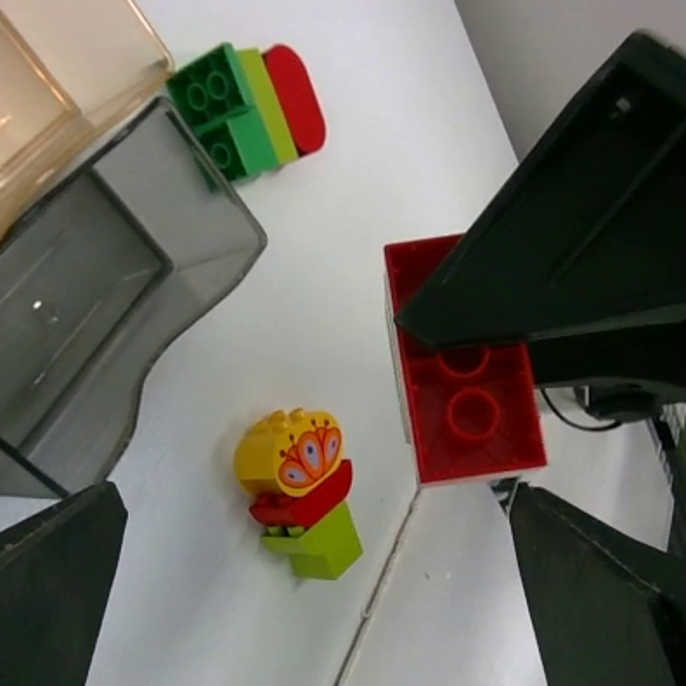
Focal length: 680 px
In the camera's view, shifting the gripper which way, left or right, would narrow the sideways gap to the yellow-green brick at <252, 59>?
Left.
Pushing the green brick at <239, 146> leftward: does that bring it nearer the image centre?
No.
